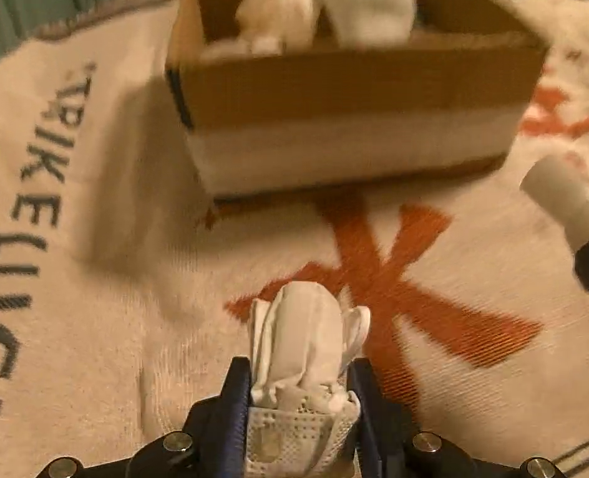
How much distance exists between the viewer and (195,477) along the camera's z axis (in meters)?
0.07

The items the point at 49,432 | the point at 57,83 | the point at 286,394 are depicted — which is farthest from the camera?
the point at 57,83

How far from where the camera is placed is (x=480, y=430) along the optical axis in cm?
15.2

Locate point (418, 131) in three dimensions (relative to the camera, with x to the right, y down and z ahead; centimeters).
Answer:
(6.9, -6.1, 20.3)

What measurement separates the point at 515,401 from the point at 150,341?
0.20m

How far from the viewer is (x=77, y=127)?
30.7 centimetres

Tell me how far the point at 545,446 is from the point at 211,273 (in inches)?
8.20

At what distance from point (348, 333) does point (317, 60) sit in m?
0.12

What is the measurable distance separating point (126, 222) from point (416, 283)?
0.19 meters

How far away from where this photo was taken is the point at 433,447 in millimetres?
68

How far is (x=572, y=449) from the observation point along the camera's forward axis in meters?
0.14

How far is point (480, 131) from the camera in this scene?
0.21 m

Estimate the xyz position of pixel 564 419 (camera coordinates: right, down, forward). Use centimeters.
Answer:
(14.1, 9.0, 14.6)

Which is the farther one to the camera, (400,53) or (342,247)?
(342,247)

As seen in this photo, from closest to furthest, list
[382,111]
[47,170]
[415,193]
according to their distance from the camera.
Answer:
[382,111], [415,193], [47,170]

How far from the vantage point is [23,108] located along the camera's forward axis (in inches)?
11.62

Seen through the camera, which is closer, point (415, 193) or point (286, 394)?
point (286, 394)

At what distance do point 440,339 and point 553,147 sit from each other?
0.21 metres

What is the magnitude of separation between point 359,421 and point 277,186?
0.16 meters

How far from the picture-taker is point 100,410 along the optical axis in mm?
149

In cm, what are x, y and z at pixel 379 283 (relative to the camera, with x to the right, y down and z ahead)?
(4.6, 2.4, 20.7)

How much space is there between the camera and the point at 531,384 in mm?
160

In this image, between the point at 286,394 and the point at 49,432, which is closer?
the point at 286,394
